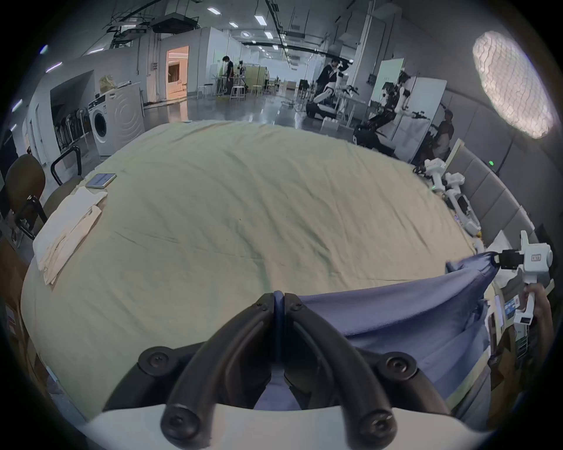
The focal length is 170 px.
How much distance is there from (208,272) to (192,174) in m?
0.28

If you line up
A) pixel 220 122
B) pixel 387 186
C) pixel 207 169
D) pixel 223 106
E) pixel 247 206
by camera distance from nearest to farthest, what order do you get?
pixel 247 206, pixel 207 169, pixel 387 186, pixel 220 122, pixel 223 106

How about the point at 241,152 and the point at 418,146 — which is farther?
the point at 418,146

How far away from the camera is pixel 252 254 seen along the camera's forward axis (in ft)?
0.84

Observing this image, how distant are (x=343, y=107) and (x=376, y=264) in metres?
4.25

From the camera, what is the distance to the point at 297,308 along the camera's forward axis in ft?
0.28

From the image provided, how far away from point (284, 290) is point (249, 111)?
3953 millimetres

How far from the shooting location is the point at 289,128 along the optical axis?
759 millimetres

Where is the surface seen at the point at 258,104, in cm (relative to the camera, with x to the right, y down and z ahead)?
(-63.7, -333.5, 374.9)

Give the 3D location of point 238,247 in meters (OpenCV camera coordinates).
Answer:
(-0.070, 0.035, 0.262)

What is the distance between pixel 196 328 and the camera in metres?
0.17

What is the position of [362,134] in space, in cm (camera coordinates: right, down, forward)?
(123.0, -139.4, 209.1)

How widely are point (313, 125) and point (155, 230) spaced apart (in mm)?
3421

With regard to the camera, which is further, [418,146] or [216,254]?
[418,146]

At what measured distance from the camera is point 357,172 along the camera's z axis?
53.3 cm

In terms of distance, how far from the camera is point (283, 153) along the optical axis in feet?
1.71

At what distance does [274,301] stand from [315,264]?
18.0 centimetres

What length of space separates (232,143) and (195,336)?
1.881 feet

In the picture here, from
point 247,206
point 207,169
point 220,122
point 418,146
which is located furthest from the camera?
point 418,146

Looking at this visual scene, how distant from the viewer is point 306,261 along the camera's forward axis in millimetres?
265

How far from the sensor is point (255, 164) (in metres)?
0.44

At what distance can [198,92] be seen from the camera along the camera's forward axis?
13.207 feet

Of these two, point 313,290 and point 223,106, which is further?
point 223,106
